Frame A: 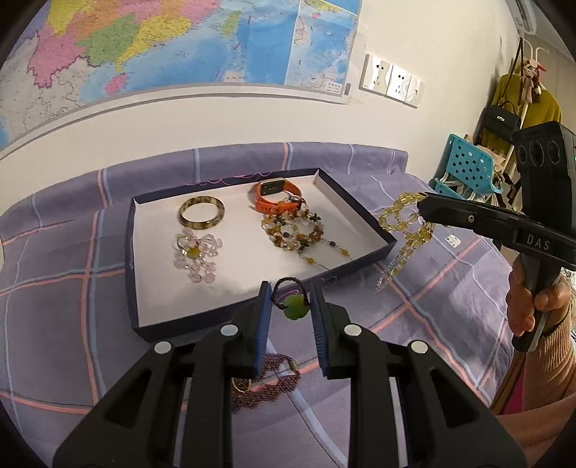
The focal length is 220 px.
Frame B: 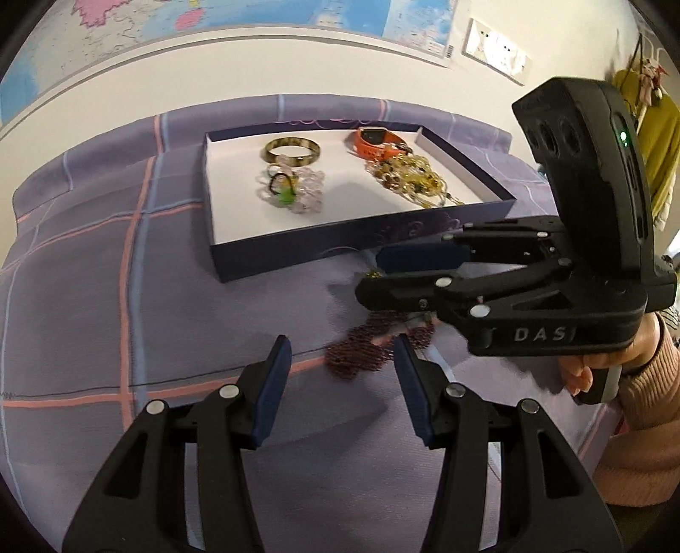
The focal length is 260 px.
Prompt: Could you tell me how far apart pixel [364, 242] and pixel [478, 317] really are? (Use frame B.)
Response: They're about 0.111 m apart.

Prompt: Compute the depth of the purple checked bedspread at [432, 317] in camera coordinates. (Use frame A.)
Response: Roughly 0.212 m from the viewpoint.

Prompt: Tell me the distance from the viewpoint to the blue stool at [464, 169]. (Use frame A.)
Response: Somewhere near 0.665 m.

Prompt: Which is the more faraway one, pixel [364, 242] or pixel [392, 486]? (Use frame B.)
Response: Probably pixel [364, 242].

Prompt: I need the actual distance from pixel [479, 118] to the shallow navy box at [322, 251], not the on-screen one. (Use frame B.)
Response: Best guess: 0.554 m.

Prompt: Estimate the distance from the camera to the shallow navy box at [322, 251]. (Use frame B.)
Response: Somewhere near 0.168 m.

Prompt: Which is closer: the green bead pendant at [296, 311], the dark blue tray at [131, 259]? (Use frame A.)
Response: That would be the green bead pendant.

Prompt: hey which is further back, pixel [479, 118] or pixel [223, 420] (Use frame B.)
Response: It would be pixel [479, 118].

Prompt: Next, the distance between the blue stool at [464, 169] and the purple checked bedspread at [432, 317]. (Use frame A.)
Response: About 0.792 m, straight-line.

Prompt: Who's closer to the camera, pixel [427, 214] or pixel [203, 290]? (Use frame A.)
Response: The nearer one is pixel [427, 214].

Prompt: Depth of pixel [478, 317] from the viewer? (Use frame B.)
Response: It's roughly 0.079 m from the lens.

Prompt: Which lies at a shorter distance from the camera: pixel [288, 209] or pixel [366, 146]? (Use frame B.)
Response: That would be pixel [288, 209].

